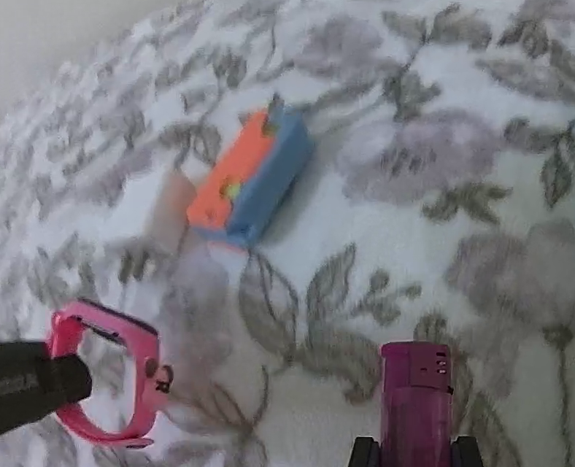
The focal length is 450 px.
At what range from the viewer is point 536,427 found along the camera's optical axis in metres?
0.114

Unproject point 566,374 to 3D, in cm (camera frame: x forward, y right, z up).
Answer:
(11.8, 8.9, -4.3)

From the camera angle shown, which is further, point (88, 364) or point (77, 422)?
point (88, 364)

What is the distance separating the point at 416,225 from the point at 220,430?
0.371 ft

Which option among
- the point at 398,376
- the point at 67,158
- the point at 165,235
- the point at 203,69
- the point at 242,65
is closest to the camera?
the point at 398,376

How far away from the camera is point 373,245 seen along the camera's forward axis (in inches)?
7.05

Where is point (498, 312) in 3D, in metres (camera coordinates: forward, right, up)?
(0.141, 0.072, -0.026)

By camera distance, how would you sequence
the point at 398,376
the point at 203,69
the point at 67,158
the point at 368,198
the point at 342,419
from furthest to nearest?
the point at 67,158, the point at 203,69, the point at 368,198, the point at 342,419, the point at 398,376

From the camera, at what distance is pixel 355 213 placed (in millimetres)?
192

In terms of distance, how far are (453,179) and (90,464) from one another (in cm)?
21.7

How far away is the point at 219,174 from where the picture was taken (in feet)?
0.714

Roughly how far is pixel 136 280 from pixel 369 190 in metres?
0.133

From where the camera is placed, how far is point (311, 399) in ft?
0.508

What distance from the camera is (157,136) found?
31.3 centimetres

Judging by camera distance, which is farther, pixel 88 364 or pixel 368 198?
pixel 88 364

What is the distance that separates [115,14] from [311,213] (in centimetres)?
56.3

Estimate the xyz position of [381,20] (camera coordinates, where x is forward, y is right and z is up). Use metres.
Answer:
(0.278, 0.053, 0.147)

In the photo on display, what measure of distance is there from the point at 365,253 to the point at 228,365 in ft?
0.239

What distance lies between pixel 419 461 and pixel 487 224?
97 mm

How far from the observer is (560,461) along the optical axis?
104mm

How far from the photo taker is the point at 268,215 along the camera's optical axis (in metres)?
0.205

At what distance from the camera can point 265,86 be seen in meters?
0.284

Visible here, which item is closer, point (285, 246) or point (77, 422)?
point (77, 422)
